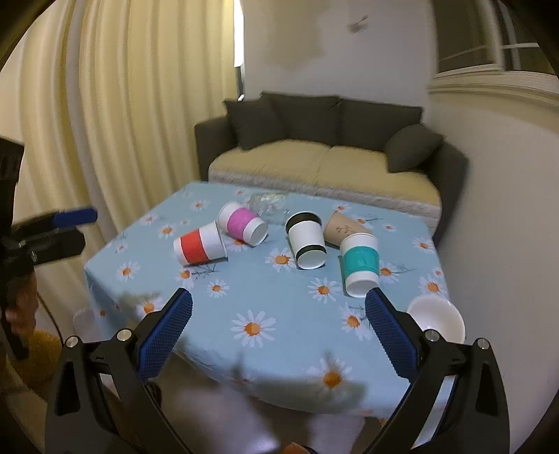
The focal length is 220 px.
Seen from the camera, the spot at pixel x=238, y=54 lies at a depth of 132.1 centimetres.
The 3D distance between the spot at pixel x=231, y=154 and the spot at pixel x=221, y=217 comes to 76.9 centimetres.
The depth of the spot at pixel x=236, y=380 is 25.2 centimetres.
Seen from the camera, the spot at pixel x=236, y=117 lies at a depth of 107.3 centimetres.
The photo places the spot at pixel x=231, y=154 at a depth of 109.6 centimetres.
